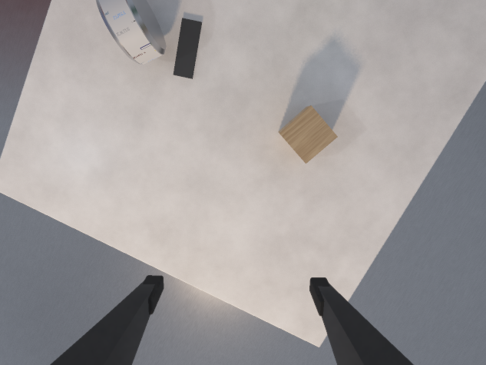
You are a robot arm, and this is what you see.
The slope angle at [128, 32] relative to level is 32°.
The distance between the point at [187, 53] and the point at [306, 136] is 17.7cm.
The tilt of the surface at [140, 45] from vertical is 36°.
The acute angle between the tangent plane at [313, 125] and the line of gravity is 90°.
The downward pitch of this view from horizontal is 78°.
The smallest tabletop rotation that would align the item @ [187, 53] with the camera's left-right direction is 78°.
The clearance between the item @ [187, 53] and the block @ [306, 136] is 12.5cm.
